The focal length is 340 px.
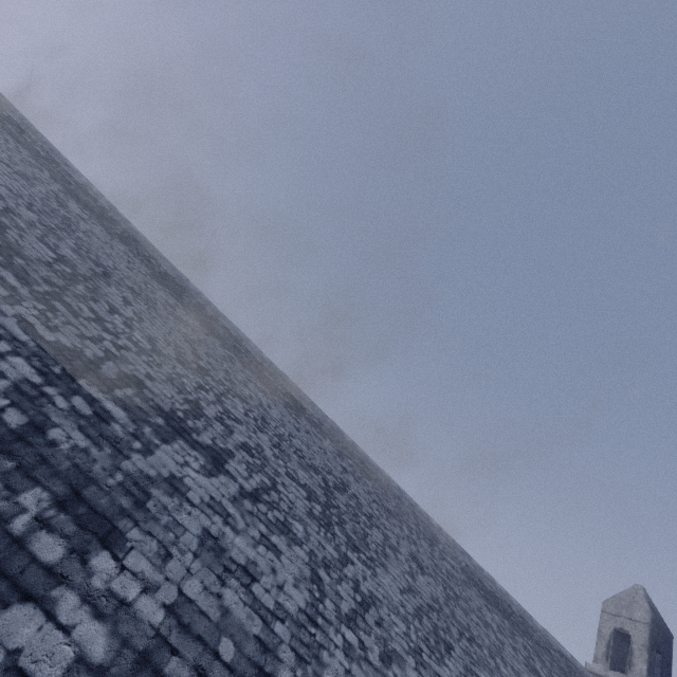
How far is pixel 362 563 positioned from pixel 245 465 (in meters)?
3.04

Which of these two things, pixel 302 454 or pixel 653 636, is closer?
pixel 302 454

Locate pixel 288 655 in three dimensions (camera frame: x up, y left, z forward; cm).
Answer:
(-397, 63, 424)

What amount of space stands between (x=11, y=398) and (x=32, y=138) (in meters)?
10.9

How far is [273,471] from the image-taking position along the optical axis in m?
6.89

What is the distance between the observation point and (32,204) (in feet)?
25.7

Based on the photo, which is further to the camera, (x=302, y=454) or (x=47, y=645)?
(x=302, y=454)

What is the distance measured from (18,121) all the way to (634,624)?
2682 cm

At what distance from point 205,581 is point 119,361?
3.90 m

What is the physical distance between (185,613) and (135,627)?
547 mm

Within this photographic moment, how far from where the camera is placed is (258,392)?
9148 millimetres

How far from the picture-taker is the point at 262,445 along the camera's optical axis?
7.32m

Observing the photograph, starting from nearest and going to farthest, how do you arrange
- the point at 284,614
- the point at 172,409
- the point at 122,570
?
1. the point at 122,570
2. the point at 284,614
3. the point at 172,409

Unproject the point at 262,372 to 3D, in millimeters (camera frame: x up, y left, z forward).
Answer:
(-1052, 2315, 10359)

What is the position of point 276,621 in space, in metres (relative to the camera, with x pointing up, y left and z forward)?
(-3.72, 0.81, 4.45)

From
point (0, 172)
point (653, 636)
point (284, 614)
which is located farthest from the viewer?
point (653, 636)

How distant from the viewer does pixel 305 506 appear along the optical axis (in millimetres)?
6773

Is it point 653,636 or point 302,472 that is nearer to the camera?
point 302,472

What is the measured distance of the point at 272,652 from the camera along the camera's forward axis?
412 centimetres

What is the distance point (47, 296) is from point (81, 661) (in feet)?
17.9

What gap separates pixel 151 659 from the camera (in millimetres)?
3244

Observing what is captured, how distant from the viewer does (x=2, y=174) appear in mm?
7848

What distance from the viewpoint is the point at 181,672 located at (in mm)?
3338
